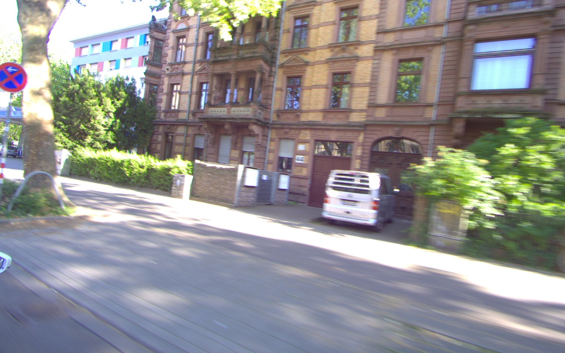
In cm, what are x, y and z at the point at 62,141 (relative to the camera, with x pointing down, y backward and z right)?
(-243, -1731, -1321)

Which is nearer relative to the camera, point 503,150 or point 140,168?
point 503,150

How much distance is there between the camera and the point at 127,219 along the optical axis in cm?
709

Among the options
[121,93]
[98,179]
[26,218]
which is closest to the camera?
[26,218]

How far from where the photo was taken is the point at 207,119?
18.5 metres

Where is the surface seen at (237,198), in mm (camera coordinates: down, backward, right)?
(546, -11938, -1893)

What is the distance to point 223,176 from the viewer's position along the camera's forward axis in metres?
12.3

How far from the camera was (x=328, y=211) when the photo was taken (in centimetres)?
991

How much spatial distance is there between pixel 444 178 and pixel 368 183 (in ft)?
7.47

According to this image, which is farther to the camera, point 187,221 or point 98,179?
point 98,179

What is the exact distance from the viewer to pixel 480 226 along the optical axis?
765 centimetres

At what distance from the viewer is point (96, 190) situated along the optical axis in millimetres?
12632

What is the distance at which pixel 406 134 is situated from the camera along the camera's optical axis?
1421 cm

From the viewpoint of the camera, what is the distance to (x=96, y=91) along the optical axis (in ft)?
57.5

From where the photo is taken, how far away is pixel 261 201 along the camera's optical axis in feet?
48.8

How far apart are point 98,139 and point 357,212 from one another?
15.5m

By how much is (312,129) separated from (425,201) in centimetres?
922

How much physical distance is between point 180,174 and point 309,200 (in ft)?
23.6

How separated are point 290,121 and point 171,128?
1002 centimetres

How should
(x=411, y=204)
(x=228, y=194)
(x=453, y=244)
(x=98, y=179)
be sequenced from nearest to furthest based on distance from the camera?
(x=453, y=244)
(x=228, y=194)
(x=411, y=204)
(x=98, y=179)

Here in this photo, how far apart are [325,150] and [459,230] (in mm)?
11523

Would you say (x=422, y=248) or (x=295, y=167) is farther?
(x=295, y=167)

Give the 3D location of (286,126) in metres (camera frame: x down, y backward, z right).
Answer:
(-3.32, -17.18, 0.15)
